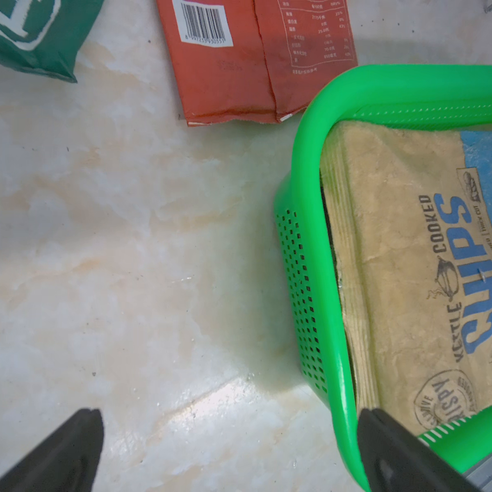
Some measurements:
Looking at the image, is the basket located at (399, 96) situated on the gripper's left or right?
right
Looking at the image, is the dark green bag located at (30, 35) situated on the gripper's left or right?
left
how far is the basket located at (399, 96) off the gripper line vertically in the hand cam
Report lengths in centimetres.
9.5 cm up
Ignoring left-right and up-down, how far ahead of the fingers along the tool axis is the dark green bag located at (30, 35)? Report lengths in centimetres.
14.7 cm
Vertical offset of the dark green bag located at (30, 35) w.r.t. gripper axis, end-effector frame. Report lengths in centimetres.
12.7 cm up
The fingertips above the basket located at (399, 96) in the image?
no
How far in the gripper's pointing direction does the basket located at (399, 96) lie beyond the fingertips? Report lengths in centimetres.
13.7 cm
